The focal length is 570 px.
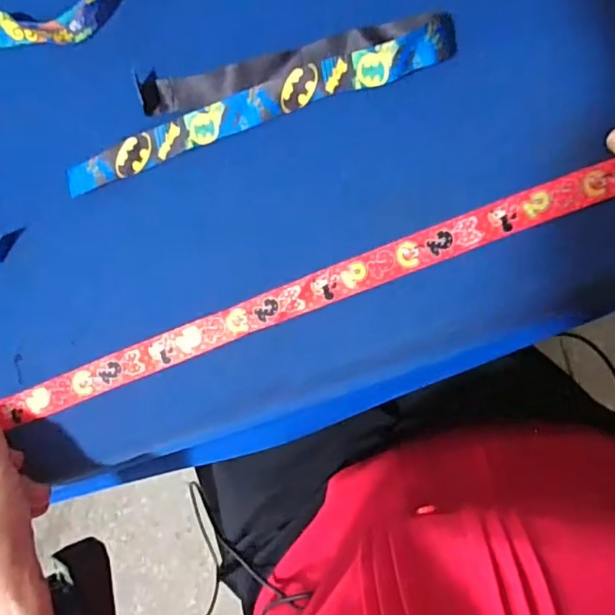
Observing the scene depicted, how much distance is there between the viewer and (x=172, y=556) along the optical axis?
1.155m

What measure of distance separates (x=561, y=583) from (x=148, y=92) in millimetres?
335

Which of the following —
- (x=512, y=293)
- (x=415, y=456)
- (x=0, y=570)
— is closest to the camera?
(x=0, y=570)

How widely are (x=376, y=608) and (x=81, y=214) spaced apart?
0.280 metres

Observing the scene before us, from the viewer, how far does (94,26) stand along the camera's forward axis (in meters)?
0.349

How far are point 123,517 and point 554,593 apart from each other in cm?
108.9

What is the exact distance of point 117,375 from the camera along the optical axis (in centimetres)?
36.4

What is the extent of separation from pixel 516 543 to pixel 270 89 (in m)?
0.273

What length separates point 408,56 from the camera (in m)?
0.308

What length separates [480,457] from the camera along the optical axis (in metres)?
0.398

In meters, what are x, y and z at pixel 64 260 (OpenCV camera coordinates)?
(-0.154, -0.030, 0.370)

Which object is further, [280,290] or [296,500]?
[296,500]

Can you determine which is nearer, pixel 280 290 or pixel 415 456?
pixel 280 290

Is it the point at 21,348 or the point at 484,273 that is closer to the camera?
the point at 484,273

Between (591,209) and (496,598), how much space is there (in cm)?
21.4

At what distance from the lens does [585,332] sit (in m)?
1.075

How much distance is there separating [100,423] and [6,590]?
0.107m

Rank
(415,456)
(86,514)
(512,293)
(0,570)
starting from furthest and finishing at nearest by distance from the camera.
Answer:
(86,514) → (415,456) → (512,293) → (0,570)

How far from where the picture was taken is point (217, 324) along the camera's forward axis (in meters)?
0.351

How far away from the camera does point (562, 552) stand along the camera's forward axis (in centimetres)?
23.7

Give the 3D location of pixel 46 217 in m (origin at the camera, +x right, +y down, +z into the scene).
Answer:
(-0.165, -0.057, 0.368)

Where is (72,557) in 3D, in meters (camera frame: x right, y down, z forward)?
(-0.150, 0.160, 0.362)

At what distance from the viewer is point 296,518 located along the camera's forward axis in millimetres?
434
